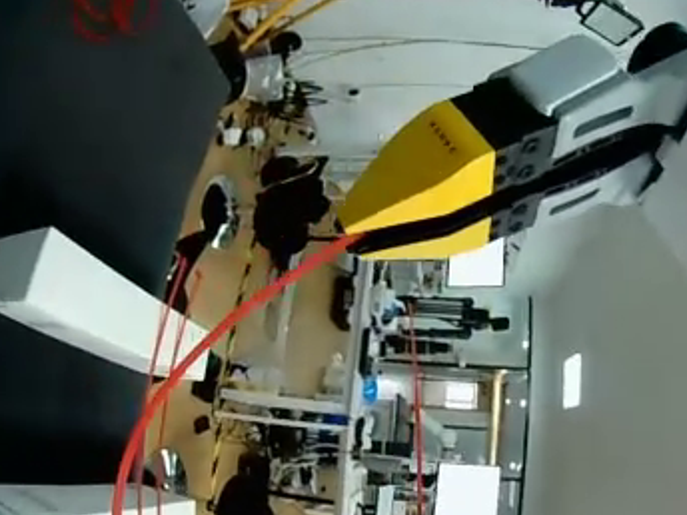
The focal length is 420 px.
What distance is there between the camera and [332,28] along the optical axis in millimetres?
2311

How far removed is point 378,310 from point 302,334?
55.01 inches

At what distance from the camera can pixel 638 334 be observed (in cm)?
260.0

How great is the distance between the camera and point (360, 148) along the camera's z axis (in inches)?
96.45

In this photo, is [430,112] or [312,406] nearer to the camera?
[430,112]

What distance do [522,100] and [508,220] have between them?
47 millimetres

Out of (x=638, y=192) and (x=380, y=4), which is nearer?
(x=638, y=192)

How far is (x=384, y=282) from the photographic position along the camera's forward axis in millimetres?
2209

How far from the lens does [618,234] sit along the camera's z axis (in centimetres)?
320.0

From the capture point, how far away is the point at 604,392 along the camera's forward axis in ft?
10.145

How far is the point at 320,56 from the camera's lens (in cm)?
253.7

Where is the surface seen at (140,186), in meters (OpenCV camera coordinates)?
(-0.277, -0.107, 0.524)

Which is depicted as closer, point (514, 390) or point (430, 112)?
point (430, 112)

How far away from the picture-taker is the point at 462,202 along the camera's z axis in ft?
0.406

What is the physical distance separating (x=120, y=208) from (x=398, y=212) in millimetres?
478

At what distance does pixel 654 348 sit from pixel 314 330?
270.4cm

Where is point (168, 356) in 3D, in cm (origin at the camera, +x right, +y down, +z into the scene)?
(-19.6, 9.8, 42.8)

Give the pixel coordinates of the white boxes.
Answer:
[72,296]

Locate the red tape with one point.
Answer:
(132, 454)
